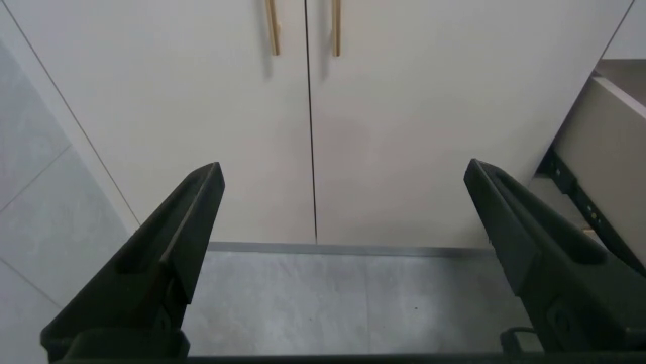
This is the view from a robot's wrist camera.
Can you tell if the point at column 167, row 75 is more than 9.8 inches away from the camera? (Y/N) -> Y.
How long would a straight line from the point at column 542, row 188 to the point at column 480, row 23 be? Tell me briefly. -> Estimated: 13.3 inches.
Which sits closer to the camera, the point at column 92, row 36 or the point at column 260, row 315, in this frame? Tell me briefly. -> The point at column 92, row 36 is in front.
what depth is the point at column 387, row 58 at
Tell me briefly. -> Around 18.2 inches.
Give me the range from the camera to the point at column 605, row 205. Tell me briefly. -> Close to 18.2 inches.
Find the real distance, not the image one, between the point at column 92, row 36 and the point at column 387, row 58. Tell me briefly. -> ~16.3 inches
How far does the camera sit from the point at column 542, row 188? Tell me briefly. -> Estimated at 23.5 inches.
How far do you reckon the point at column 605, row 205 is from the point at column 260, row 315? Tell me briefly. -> I get 26.2 inches.
